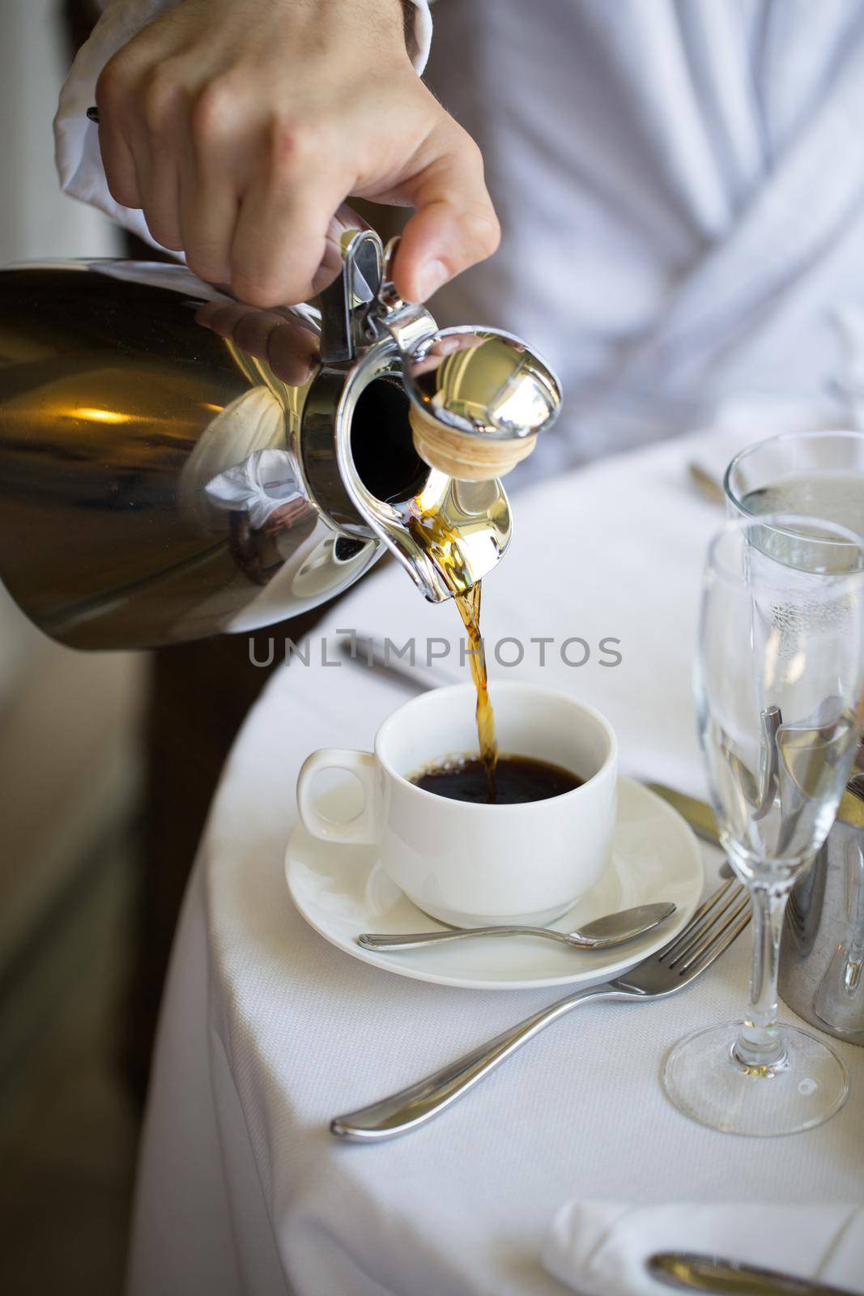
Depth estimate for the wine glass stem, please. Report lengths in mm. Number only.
588

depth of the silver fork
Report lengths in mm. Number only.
598

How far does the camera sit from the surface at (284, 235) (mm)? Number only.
649

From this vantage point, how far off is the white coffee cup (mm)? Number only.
632

